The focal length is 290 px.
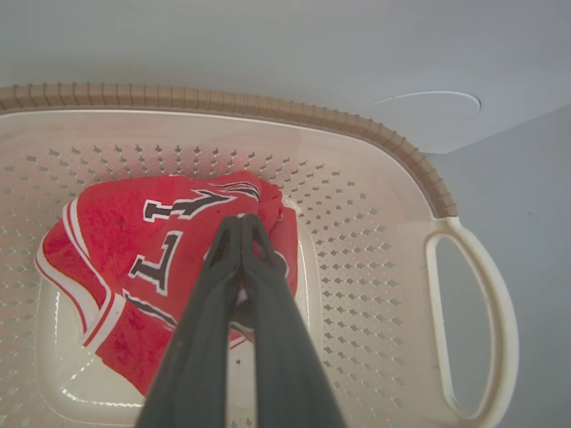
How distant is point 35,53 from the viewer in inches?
5.87

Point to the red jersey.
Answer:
[118,238]

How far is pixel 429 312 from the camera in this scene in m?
0.201

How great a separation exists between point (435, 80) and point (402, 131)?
7.8cm

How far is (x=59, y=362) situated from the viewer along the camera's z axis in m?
0.232

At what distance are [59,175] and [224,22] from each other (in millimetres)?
158

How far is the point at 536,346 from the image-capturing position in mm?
397

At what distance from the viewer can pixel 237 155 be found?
0.682 ft

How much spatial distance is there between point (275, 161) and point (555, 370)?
0.462 metres

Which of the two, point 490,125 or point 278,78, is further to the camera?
point 490,125

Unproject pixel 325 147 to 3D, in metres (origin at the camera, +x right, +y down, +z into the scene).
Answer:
(0.026, -0.045, 0.200)

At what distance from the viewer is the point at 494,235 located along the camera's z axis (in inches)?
16.13

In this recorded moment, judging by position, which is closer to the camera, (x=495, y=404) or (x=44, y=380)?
(x=495, y=404)

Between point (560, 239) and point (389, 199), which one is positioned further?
point (560, 239)

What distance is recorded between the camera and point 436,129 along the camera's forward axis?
28.3 cm

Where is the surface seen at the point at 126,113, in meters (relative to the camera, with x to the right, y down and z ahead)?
(-0.092, -0.058, 0.157)

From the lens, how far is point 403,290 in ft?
0.717

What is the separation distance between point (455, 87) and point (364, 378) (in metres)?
0.224

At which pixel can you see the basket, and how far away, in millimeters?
(201, 98), 160 millimeters
